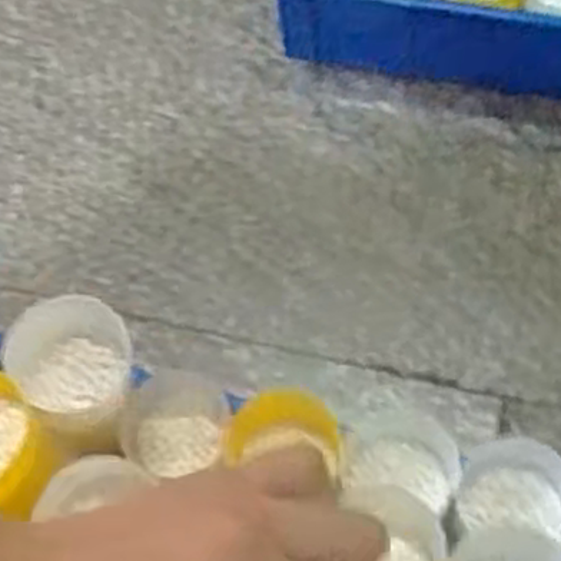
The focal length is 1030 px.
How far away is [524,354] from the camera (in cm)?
75.1

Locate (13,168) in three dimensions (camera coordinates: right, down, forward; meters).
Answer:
(-0.220, -0.093, 0.857)

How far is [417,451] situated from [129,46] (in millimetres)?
490

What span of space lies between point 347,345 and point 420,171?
0.159 m

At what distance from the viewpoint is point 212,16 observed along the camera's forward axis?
90.9 cm

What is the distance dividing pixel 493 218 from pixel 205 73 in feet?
0.894

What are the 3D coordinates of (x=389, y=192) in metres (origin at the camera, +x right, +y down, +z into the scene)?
(0.087, -0.070, 0.816)

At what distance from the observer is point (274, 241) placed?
811 millimetres

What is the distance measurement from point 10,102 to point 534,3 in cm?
43.8

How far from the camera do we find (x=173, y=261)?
0.808m

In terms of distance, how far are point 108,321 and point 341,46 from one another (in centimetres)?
39.4

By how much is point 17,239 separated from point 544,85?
1.451ft

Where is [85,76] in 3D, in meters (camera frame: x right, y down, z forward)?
(-0.168, -0.176, 0.892)

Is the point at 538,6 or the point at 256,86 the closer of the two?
the point at 538,6

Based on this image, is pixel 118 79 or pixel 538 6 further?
pixel 118 79

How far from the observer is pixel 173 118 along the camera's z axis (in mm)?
868

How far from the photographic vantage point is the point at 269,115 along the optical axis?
86.1 cm

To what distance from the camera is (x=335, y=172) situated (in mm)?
835

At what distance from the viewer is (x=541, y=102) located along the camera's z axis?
84.4cm

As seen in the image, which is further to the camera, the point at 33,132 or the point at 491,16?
the point at 33,132

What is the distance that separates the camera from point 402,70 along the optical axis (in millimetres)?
854
